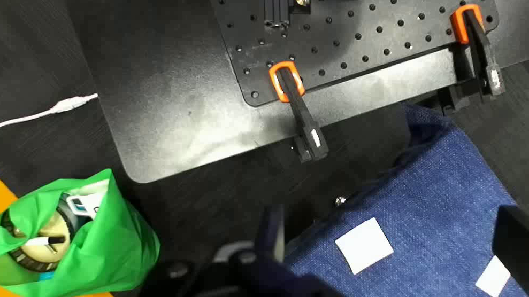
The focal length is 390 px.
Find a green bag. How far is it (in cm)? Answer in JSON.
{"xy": [109, 258], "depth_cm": 100.3}
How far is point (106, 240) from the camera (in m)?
0.99
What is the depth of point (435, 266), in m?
0.57
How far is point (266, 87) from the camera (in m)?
0.51
